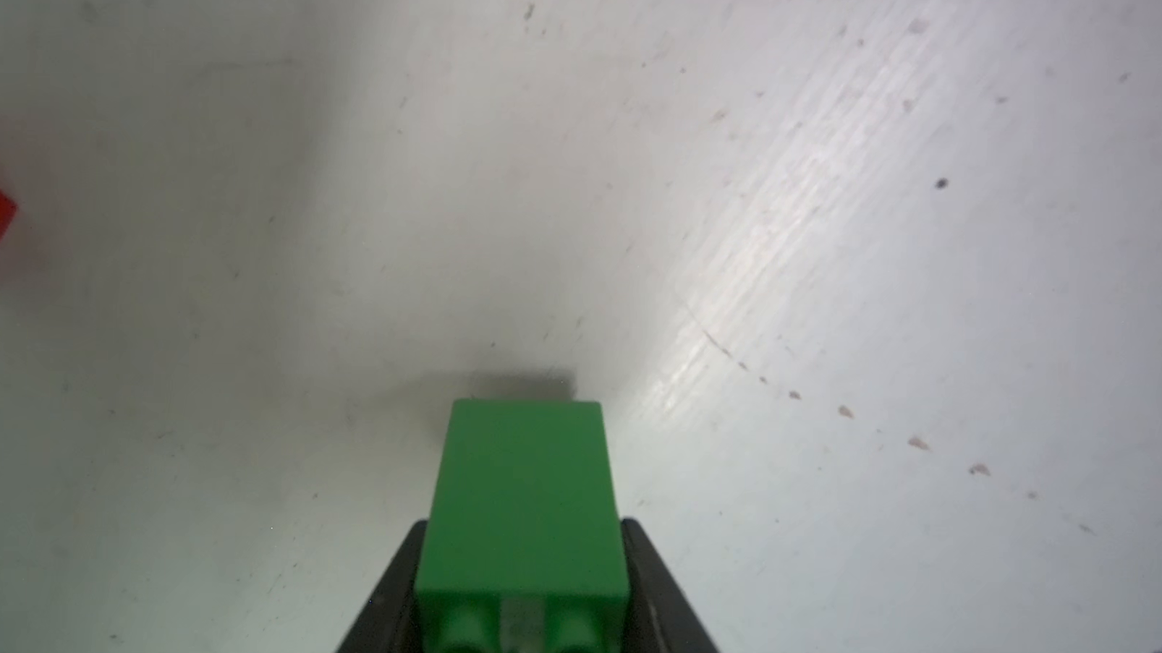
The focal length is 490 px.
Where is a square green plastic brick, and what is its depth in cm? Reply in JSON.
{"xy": [524, 569], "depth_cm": 7.4}
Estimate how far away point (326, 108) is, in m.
0.100
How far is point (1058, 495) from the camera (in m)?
0.111
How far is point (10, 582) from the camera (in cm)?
15.9
